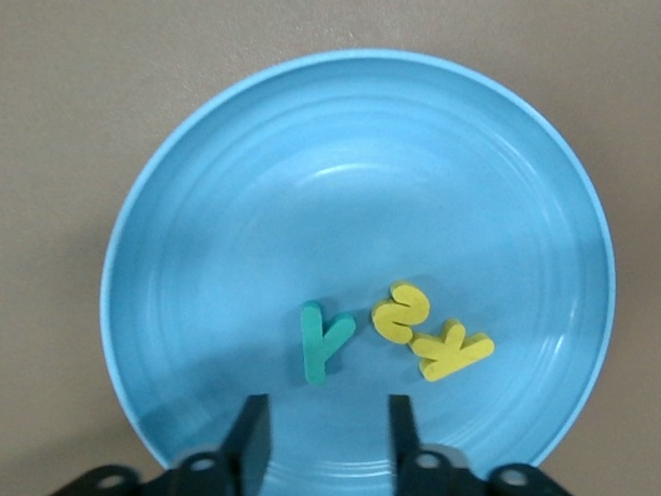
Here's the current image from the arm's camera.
In this picture, how far from the camera is pixel 71,446?

I'd say 21.4 cm.

Tell me the distance from the camera to the blue plate at 329,157.

Looks like 18.9 cm.

Compute the depth of pixel 274,279 in camera coordinates.

Roughly 19.8 cm from the viewpoint.

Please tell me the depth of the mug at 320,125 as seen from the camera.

There isn't a mug in this view.

